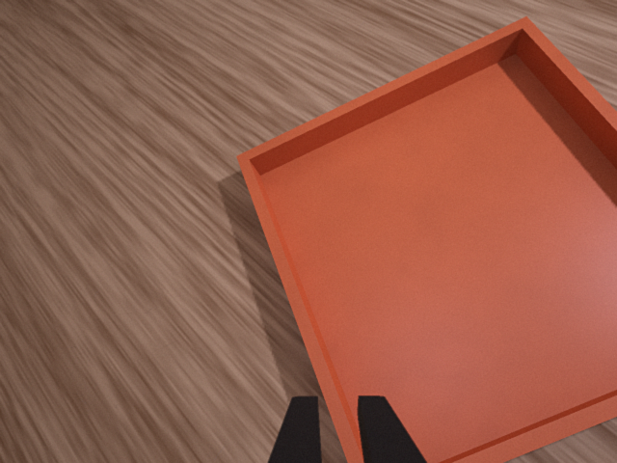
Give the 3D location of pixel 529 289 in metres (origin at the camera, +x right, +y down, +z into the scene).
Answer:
(0.127, 0.033, 0.246)

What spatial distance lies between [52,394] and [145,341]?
0.246ft

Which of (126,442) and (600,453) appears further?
(126,442)

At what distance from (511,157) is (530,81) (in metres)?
0.06

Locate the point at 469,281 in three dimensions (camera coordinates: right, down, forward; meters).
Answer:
(0.096, 0.030, 0.256)

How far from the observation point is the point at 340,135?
0.32m

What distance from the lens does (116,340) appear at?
30.3cm

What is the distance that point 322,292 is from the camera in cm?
27.5

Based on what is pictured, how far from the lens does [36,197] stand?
375mm

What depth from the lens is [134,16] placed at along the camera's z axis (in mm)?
438

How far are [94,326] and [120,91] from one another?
220mm

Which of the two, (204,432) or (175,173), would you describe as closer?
(204,432)

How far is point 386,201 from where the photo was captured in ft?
0.95

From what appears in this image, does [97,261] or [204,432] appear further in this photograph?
[97,261]

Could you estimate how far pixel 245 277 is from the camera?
296mm

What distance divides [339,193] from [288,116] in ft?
0.28

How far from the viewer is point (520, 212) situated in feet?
0.87
